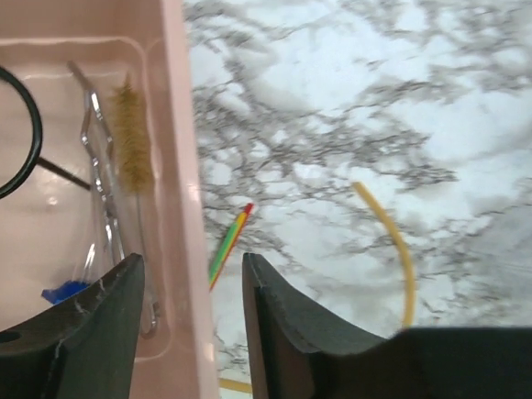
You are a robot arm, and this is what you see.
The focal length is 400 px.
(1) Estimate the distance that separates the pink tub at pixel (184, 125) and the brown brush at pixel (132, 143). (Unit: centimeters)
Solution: About 11.1 cm.
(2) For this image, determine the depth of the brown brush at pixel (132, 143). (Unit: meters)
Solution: About 0.316 m.
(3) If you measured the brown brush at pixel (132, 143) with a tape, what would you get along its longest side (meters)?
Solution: About 0.087 m.
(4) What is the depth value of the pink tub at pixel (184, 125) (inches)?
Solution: About 8.5 in.
